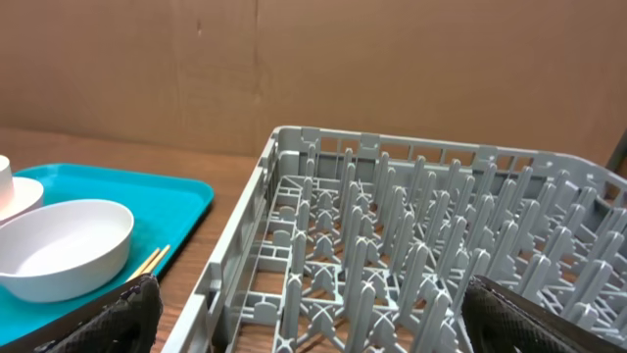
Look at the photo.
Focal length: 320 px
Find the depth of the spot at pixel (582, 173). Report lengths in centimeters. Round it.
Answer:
48 cm
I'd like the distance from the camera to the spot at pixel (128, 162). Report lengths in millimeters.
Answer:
572 mm
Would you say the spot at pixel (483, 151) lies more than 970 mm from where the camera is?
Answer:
no
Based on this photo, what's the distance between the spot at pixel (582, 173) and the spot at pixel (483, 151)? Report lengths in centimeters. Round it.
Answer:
15 cm
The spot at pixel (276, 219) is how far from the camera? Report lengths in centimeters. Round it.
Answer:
43 cm
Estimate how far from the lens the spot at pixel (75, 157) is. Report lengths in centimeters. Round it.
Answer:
57 cm
